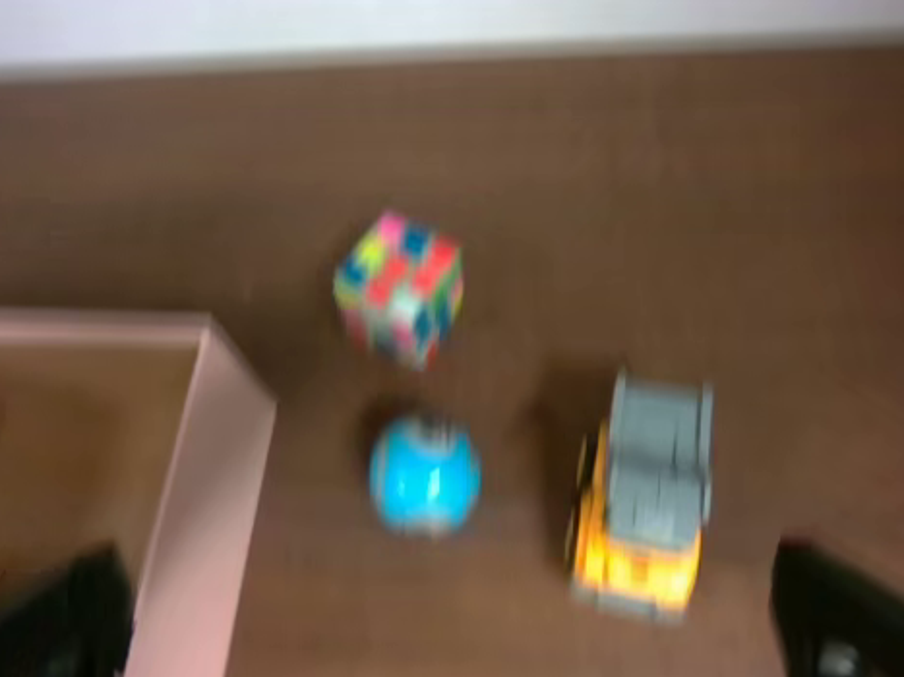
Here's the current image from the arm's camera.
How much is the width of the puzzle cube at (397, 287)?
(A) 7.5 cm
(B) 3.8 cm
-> A
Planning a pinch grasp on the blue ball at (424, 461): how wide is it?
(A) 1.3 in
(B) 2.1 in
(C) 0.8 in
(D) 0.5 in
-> B
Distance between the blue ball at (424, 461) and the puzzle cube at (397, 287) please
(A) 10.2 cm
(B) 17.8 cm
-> A
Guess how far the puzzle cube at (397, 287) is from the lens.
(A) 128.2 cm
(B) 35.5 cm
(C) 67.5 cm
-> B
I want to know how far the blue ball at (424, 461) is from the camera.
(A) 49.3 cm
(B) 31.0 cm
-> B
